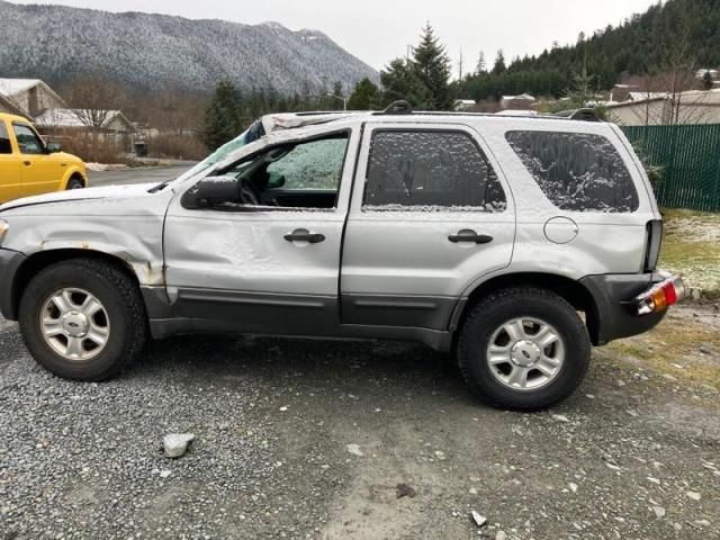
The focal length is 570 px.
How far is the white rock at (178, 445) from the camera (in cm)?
299.6
